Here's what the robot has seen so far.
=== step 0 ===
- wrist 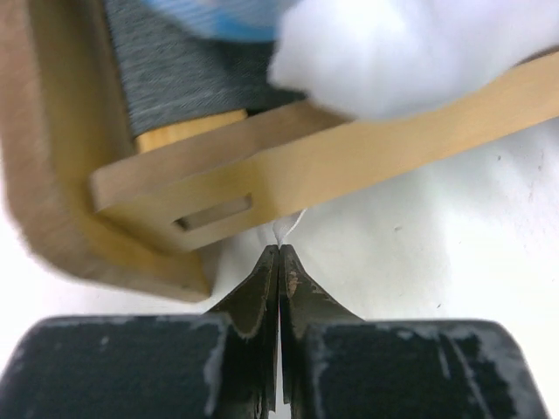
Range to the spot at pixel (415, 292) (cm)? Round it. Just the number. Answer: 16
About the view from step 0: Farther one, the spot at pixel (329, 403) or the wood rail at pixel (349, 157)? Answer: wood rail at pixel (349, 157)
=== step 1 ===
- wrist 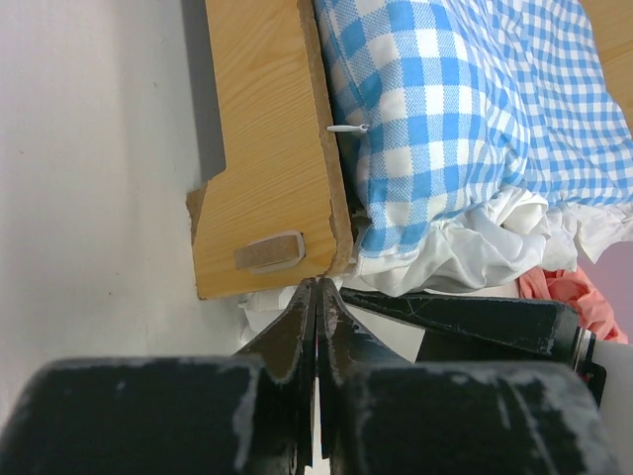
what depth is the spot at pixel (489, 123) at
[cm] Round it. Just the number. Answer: 20
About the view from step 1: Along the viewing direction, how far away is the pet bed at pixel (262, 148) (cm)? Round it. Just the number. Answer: 17
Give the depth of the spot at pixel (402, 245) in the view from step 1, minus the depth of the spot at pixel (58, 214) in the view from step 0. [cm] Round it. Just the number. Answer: 10
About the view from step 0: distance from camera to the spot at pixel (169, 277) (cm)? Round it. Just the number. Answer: 11
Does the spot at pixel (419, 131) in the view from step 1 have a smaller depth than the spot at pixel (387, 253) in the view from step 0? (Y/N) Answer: Y.
